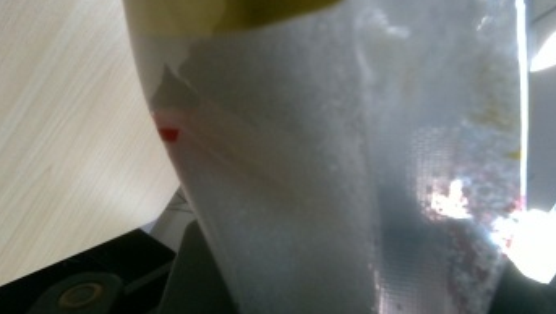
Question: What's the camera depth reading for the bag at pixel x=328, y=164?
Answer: approx. 2.7 in

